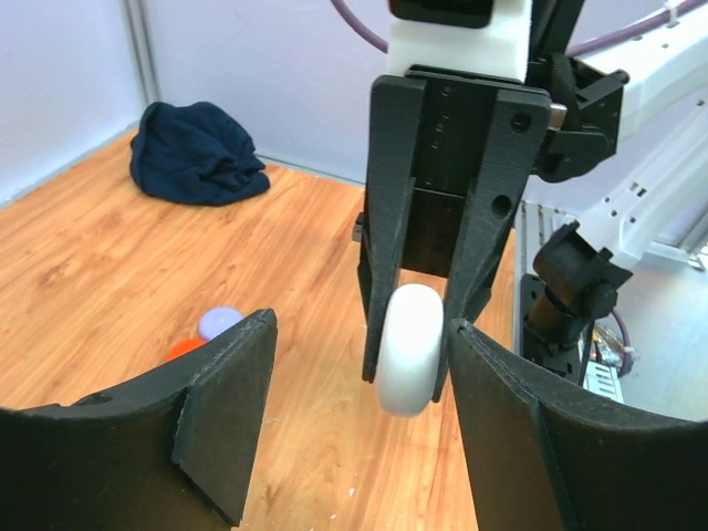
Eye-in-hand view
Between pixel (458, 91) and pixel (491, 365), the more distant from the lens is pixel (458, 91).
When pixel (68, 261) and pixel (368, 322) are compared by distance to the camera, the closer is pixel (368, 322).
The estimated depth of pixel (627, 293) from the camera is 63.0 cm.
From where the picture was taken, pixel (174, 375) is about 8.9 cm away.
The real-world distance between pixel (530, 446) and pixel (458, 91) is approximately 14.5 cm.
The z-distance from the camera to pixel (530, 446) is 7.3 cm.
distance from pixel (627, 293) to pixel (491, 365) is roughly 64.5 cm
